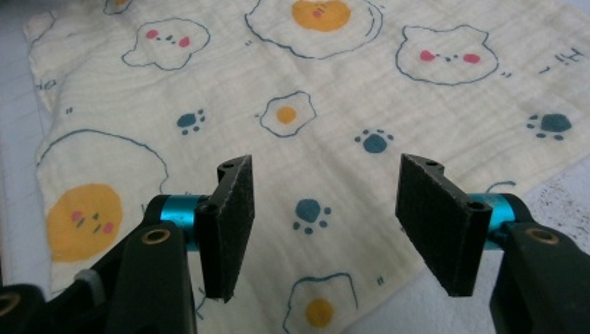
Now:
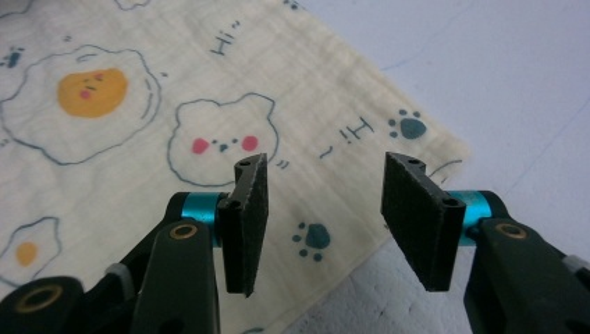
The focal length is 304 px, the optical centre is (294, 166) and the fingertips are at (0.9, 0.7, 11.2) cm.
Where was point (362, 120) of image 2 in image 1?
[574, 50]
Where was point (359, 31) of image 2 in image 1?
out of view
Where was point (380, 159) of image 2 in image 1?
out of view
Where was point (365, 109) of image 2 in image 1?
[577, 42]
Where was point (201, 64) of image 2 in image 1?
[412, 3]
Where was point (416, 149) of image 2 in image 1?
out of view
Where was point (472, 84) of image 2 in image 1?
out of view
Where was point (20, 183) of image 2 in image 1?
[268, 69]
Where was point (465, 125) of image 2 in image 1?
out of view
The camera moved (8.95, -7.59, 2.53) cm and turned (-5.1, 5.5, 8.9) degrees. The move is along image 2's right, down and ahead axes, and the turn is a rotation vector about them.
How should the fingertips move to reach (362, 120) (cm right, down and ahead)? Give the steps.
Match in image 1: (574, 50)
Lens distortion: small
Corrected for the turn = (574, 50) rotated by (5.1, -5.5, -8.9) degrees = (513, -11)
Parallax in x = 513 - 362 = 151 px
Pixels from centre = 513 - 294 = 219 px
Depth = (focal length * move right - pixels from centre * move ahead) / parallax = (304 * 8.95 - 219 * 2.53) / 151 = (2720.8 - 554.07) / 151 = 2166.73 / 151 = 14.3 cm
Right of the camera = (x - centre x) * depth / focal length = (362 - 294) * 14.3 / 304 = 3.2 cm
Down from the camera = (y - centre y) * depth / focal length = (120 - 166) * 14.3 / 304 = -2.2 cm
Offset = (right, down, depth) - fingertips = (3.2, -2.2, 14.3) - (0.9, 0.7, 11.2) = (2.3, -2.9, 3.1) cm
Between the fingers? no
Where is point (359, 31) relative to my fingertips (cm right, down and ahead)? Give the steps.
Match in image 1: out of view, so can't triangulate
Estimated depth ~ 16.2 cm
Right of the camera = (x - centre x) * depth / focal length = (359 - 294) * 16.2 / 304 = 3.5 cm
Down from the camera = (y - centre y) * depth / focal length = (31 - 166) * 16.2 / 304 = -7.2 cm
Offset = (right, down, depth) - fingertips = (3.5, -7.2, 16.2) - (0.9, 0.7, 11.2) = (2.6, -7.9, 5.0) cm
Between the fingers? no
